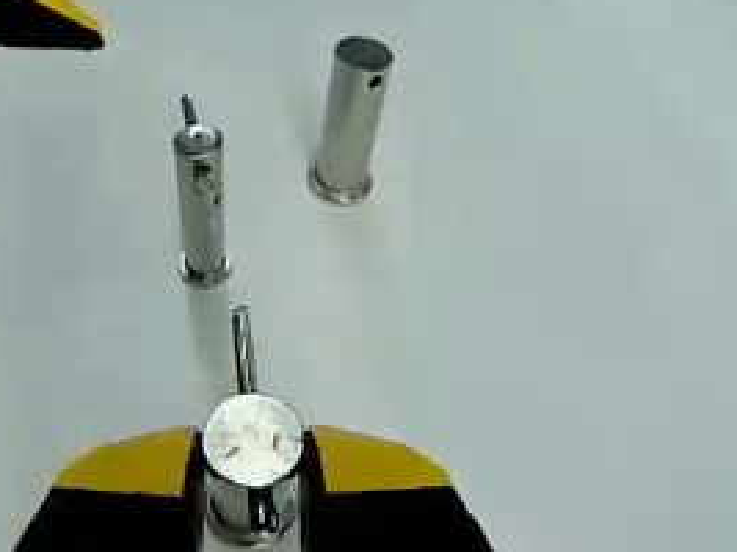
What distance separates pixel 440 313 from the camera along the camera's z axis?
20.8cm

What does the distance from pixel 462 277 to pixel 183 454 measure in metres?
0.137

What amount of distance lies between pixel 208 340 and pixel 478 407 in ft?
0.303

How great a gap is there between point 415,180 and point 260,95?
0.082 m

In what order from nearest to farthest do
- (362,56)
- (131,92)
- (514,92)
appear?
(362,56) → (131,92) → (514,92)

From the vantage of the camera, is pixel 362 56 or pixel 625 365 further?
pixel 625 365

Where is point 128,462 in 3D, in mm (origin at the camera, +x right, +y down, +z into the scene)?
(-41, 35, 96)

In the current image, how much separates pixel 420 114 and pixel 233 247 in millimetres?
113

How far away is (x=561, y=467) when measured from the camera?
184 mm

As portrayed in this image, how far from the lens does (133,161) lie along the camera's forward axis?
0.721 ft

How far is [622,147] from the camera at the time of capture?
28.0cm

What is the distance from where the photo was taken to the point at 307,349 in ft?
0.628

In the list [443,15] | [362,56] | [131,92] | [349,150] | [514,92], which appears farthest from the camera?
[443,15]

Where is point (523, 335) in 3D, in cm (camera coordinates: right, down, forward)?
(5.7, 2.3, 20.9)

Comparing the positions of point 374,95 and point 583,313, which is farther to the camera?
point 583,313

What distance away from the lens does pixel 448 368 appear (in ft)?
0.647

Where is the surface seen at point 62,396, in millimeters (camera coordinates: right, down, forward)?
(-93, 41, 164)

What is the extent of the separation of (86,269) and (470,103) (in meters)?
0.192

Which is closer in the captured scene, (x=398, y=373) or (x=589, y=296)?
(x=398, y=373)

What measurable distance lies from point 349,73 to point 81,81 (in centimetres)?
14.5

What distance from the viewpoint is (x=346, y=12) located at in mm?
304

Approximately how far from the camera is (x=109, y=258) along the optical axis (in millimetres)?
194

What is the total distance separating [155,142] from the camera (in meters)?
0.228
